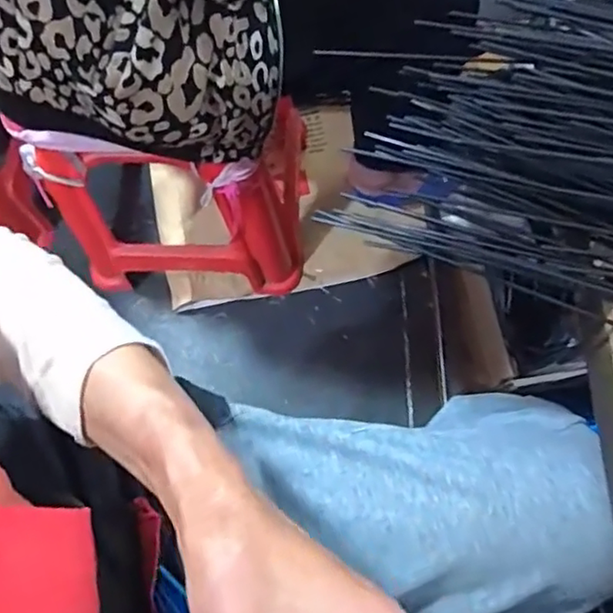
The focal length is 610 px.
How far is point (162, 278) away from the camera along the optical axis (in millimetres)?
1158

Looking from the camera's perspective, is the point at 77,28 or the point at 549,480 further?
the point at 77,28

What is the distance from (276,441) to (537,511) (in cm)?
17.8

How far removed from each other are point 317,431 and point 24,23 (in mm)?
446

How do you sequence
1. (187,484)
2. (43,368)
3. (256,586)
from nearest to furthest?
(256,586) < (187,484) < (43,368)

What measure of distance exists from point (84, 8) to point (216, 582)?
50.3cm

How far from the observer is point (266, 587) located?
0.23 meters

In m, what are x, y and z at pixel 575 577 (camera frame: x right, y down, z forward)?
(0.160, 0.160, 0.372)

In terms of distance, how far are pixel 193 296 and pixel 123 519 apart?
0.72 meters

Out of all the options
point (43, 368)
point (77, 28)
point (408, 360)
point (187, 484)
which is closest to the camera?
point (187, 484)

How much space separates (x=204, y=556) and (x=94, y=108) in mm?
520

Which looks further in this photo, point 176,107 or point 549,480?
point 176,107

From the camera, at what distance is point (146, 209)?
3.881ft

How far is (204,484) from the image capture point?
0.839 ft

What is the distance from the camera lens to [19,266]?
35.1 cm

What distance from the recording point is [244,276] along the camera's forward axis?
1.10m

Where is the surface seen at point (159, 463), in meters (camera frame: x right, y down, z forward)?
(-0.064, 0.068, 0.271)

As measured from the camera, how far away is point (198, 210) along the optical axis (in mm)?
1176

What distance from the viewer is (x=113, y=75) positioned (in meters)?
0.57

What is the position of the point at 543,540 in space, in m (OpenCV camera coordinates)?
(0.142, 0.140, 0.376)

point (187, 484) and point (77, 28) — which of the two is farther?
point (77, 28)

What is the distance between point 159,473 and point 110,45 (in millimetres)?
440

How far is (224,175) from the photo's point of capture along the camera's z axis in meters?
0.82
